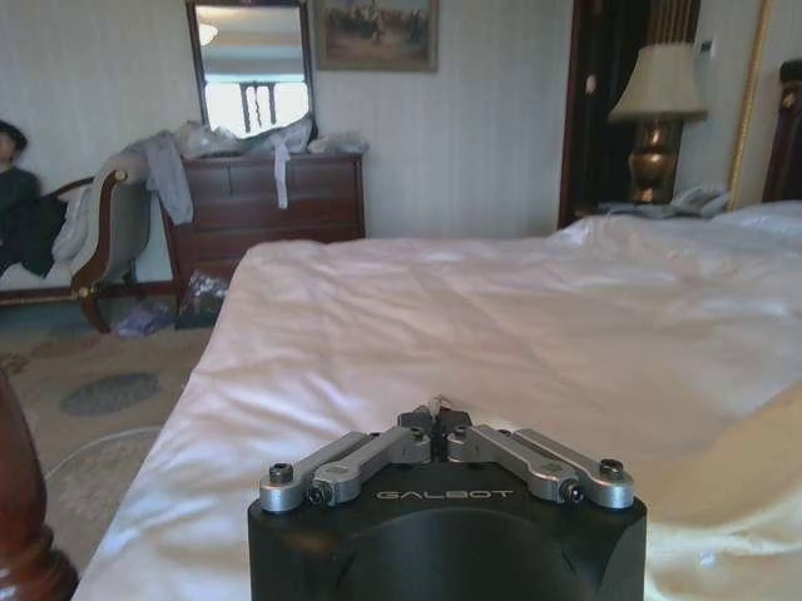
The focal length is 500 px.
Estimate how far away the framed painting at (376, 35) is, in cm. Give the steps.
True size ≈ 79.3 cm
Edges: (316, 35), (436, 35)
Apparent size = 436 - 316 = 120 px
Distance from the camera = focal length · true size / apparent size = 500 · 79.3 / 120 = 330.4 cm
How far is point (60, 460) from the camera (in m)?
1.575
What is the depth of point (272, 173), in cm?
286.2
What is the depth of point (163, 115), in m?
3.077
